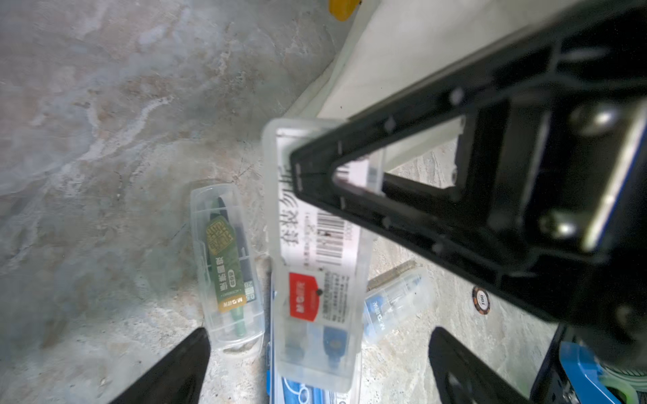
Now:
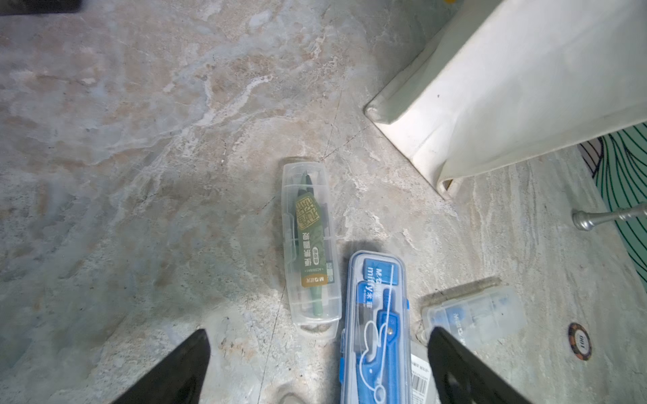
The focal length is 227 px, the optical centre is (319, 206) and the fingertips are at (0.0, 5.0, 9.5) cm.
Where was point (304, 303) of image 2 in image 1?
[227, 326]
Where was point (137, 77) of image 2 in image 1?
out of view
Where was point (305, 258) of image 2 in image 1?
[220, 283]
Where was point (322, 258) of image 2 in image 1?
[240, 279]
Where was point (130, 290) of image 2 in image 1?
[8, 361]
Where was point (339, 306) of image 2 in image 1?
[262, 322]
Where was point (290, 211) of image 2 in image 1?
[200, 238]
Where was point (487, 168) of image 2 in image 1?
[396, 165]
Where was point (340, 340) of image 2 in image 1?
[266, 354]
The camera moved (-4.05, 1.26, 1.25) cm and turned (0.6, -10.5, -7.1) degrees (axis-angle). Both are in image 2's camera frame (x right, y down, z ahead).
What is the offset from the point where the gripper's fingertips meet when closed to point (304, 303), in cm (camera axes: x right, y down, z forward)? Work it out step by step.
Match in image 1: (227, 326)
Lens distortion: small
Without the rotation = (227, 326) rotated by (-0.6, 10.5, 7.1) degrees = (259, 313)
Disparity in x = 259 - 304 = -45 px
Pixels from centre = 259 - 319 = -60 px
Depth = (focal length * move right - pixels from centre * move ahead) / disparity = (227 * (-4.05) - (-60) * 1.25) / (-45) = (-919.35 - (-75)) / (-45) = -844.35 / (-45) = 18.8 cm
Right of the camera: about -1.2 cm
Down from the camera: about 7.5 cm
From the fingertips = (right, down, depth) - fingertips = (-1.2, 7.5, 18.8) - (0.0, 5.0, 9.5) = (-1.2, 2.5, 9.3) cm
Between the fingers? no
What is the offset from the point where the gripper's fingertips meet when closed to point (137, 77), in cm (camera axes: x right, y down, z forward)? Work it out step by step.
Match in image 1: out of view, so can't triangulate
Depth by eye: about 19.2 cm
Right of the camera: about -15.4 cm
Down from the camera: about -10.2 cm
From the fingertips = (right, down, depth) - fingertips = (-15.4, -10.2, 19.2) - (0.0, 5.0, 9.5) = (-15.4, -15.2, 9.7) cm
Between the fingers? no
